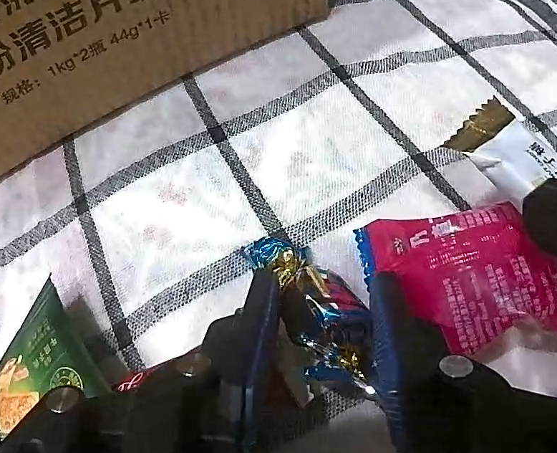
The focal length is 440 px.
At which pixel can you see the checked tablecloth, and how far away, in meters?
[401, 59], 0.182 meters

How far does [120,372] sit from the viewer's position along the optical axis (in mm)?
131

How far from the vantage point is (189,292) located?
0.142 meters

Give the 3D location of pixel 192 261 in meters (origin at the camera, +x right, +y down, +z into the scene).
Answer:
(-0.029, 0.012, 0.147)

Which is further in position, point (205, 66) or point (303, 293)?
point (205, 66)

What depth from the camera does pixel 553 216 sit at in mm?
84

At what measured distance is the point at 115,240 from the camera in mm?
153

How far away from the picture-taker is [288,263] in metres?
0.134

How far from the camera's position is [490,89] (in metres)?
0.171

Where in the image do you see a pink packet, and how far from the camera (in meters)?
(480, 281), 0.107 meters

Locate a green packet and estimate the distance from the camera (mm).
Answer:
(40, 353), 111 mm

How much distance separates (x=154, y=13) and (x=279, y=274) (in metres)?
0.106

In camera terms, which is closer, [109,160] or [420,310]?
[420,310]

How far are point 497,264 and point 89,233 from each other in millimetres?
138

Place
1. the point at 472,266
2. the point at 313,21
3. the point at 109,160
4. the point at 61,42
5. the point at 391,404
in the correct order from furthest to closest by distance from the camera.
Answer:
the point at 313,21 → the point at 109,160 → the point at 61,42 → the point at 472,266 → the point at 391,404

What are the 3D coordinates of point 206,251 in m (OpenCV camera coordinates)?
(-0.024, 0.009, 0.148)

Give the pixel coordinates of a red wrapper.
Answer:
(137, 378)

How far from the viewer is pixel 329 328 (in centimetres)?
11.6

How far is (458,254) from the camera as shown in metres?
0.112

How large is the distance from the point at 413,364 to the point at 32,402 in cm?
10.3

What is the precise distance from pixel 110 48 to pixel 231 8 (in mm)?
52
